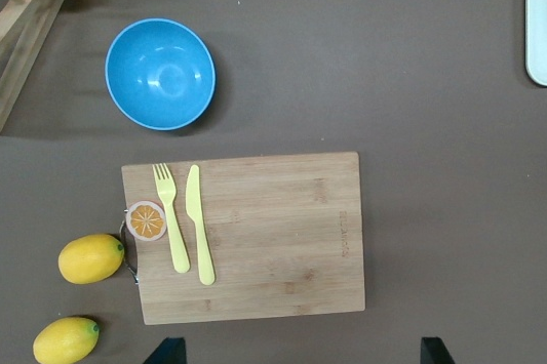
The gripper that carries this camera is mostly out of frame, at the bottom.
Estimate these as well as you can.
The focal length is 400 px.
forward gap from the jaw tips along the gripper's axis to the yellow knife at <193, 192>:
39.7cm
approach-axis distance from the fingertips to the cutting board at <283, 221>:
40.8cm
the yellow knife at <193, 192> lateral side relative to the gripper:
Left
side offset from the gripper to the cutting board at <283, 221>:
Left: 5.6cm
